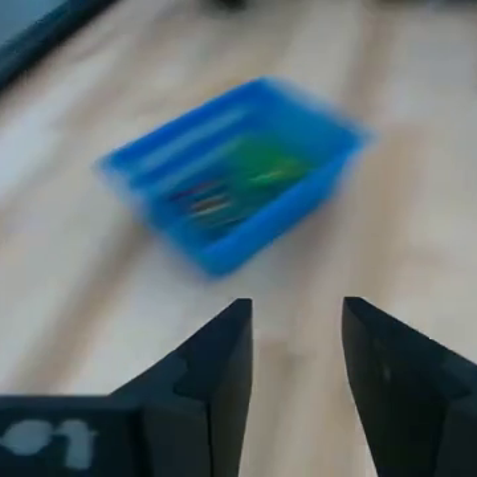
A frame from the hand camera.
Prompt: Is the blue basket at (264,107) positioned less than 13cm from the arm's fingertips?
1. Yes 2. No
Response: 2. No

